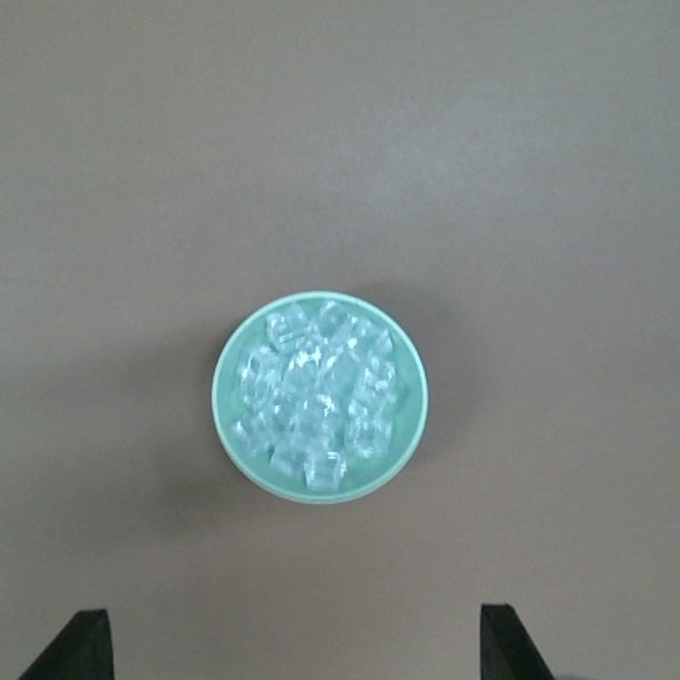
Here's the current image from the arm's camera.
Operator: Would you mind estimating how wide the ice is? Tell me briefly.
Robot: 109 mm
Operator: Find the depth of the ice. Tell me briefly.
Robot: 406 mm.
